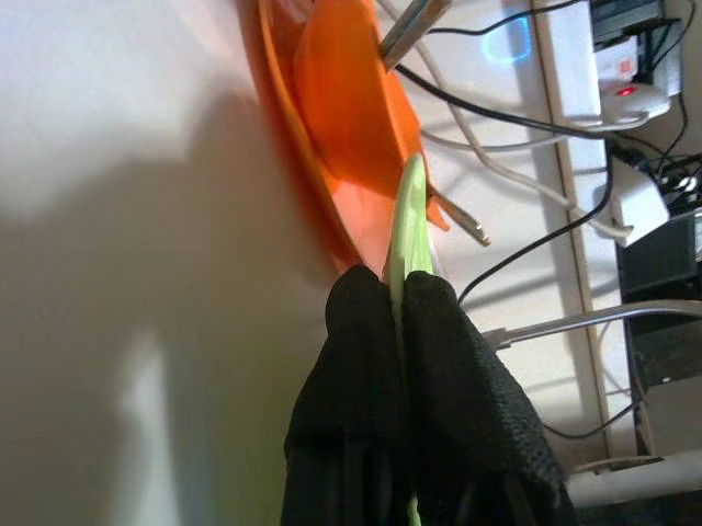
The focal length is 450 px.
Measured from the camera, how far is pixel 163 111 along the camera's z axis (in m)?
0.13

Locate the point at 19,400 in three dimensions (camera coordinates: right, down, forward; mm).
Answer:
(-56, 23, 73)

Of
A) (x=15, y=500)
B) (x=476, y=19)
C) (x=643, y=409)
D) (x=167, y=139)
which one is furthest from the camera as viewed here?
(x=643, y=409)

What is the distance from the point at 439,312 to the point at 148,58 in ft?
0.37

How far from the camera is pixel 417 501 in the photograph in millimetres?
62

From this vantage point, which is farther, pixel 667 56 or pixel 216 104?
pixel 667 56

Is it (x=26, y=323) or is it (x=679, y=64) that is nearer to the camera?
(x=26, y=323)

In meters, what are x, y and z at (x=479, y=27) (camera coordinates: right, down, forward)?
(0.115, -0.218, 0.402)

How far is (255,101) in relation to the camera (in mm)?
203

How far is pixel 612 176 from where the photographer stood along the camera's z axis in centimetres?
46.5

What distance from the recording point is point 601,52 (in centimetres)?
45.1

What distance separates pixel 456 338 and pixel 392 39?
15.2 centimetres

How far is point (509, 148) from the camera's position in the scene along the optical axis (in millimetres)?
460

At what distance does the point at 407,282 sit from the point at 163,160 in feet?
0.26

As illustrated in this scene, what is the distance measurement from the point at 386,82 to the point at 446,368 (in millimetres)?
171

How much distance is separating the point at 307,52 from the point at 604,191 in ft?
1.24

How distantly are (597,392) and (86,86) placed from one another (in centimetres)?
75.6

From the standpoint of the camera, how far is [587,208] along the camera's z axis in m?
0.48

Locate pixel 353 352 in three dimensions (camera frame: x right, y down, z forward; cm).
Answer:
(0.0, 1.3, 6.7)

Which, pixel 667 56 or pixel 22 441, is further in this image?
pixel 667 56

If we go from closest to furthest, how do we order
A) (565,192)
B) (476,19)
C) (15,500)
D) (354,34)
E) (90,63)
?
1. (15,500)
2. (90,63)
3. (354,34)
4. (476,19)
5. (565,192)

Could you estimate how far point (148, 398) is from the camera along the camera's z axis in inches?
3.39

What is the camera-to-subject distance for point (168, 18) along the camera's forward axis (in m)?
0.15
